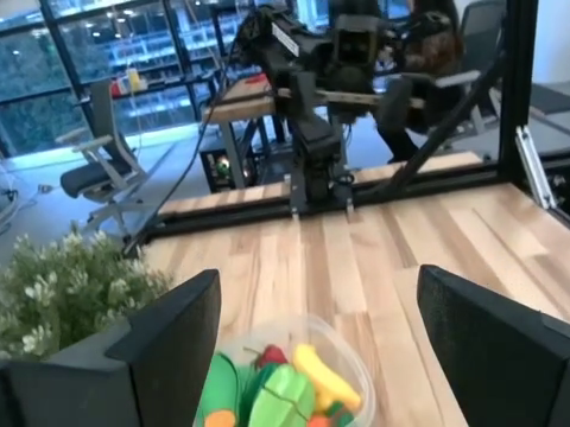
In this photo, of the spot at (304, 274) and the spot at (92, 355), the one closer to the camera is the spot at (92, 355).
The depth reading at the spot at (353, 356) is 39.0 centimetres.
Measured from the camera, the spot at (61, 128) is 427.2 centimetres away.
